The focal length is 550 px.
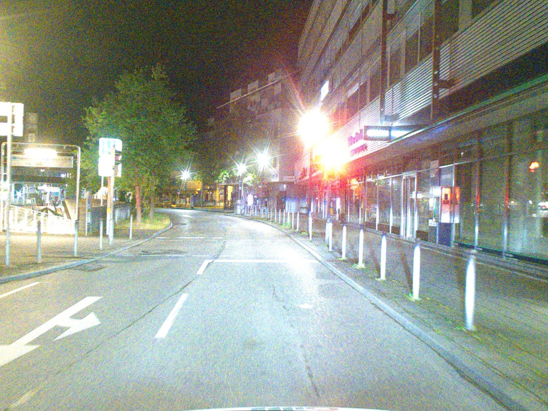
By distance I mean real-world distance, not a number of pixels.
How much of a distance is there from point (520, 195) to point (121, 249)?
36.8 feet

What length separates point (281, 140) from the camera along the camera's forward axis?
199ft

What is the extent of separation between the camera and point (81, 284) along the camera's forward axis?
10.2m

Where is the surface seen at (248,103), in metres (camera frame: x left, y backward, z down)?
(3.29, -71.77, -12.61)

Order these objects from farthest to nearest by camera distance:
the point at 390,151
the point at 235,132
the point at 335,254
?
1. the point at 235,132
2. the point at 390,151
3. the point at 335,254

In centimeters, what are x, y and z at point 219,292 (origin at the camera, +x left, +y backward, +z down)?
(92, -931, 140)

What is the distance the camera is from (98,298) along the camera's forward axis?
865 cm

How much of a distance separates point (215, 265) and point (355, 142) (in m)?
12.6

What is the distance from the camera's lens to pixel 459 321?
22.5ft

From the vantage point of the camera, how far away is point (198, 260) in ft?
47.6

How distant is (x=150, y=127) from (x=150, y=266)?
14176mm

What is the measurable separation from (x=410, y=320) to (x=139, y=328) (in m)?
3.37

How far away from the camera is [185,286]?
32.7ft

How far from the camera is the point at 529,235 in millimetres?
13254

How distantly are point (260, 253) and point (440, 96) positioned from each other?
21.0ft

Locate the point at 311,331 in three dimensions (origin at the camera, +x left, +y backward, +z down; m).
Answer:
(-0.46, -6.68, 1.45)

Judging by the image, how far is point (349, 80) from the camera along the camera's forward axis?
26246 millimetres

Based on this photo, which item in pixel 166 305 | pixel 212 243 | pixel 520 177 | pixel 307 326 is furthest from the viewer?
pixel 212 243

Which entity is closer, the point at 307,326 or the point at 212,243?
the point at 307,326

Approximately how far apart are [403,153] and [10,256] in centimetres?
1476

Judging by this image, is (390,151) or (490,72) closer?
(490,72)

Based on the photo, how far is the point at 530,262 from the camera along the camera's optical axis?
14.1 metres

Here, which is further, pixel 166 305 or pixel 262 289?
pixel 262 289
